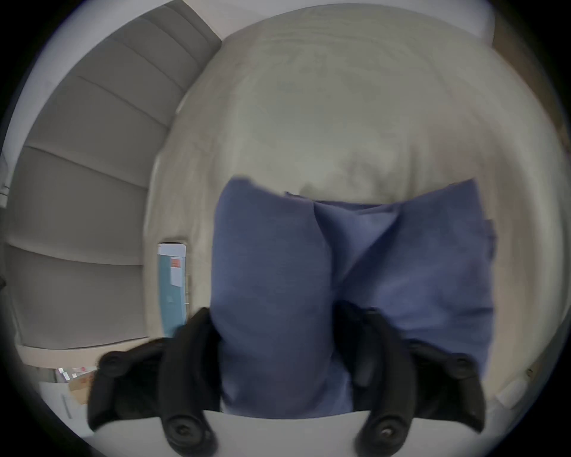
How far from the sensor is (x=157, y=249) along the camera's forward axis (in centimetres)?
23.7

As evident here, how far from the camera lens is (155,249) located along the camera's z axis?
0.242 metres

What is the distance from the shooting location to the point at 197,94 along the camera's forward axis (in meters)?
0.295

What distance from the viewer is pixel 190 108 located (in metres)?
0.286

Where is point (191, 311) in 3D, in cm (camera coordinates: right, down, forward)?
(-12.6, 11.0, 18.7)

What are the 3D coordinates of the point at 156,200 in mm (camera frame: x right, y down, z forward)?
(-250, -56, 263)

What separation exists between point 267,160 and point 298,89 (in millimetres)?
124

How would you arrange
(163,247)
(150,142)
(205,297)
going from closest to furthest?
(205,297) < (163,247) < (150,142)

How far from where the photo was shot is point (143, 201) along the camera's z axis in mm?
270

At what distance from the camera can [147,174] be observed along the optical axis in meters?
0.273

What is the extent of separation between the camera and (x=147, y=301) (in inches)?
9.54

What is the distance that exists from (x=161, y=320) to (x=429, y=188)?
1.364ft

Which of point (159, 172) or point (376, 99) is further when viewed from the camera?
point (159, 172)

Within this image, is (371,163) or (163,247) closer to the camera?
(371,163)

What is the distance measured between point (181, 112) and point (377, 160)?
0.454 m

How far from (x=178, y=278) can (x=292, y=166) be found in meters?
0.207

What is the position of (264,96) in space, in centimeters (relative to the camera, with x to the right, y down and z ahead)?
(-3.2, -19.7, 20.0)

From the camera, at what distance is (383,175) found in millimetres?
131

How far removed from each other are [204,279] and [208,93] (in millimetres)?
381

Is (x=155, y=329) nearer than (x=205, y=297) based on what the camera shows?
No

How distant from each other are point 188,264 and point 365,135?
0.854ft

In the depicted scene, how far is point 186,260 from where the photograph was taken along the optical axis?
8.00 inches

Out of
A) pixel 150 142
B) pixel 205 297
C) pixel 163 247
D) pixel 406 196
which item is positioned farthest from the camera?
pixel 150 142
